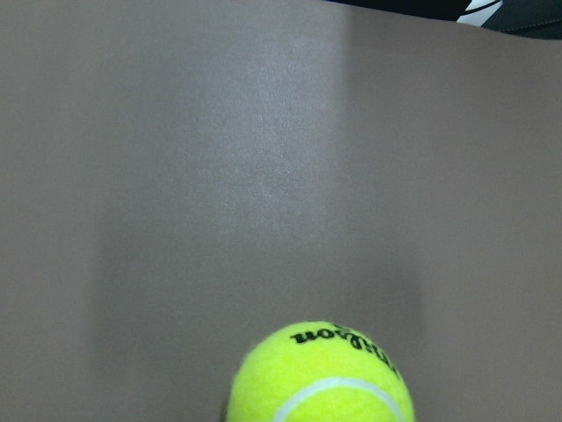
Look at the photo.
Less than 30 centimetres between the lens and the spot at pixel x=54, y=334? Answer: Yes
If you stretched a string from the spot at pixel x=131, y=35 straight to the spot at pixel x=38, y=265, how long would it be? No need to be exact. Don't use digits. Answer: Thirteen centimetres
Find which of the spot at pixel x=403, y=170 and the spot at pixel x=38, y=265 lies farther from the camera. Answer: The spot at pixel x=403, y=170
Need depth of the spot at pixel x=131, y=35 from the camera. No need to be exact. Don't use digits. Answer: Twenty-three centimetres
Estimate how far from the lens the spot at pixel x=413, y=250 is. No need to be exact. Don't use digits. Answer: Twenty-two centimetres
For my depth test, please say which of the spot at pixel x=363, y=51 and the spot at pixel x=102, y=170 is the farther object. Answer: The spot at pixel x=363, y=51
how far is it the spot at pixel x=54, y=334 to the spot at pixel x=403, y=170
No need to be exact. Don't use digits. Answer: Twenty centimetres
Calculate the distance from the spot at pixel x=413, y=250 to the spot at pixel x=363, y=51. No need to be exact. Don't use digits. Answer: Twelve centimetres
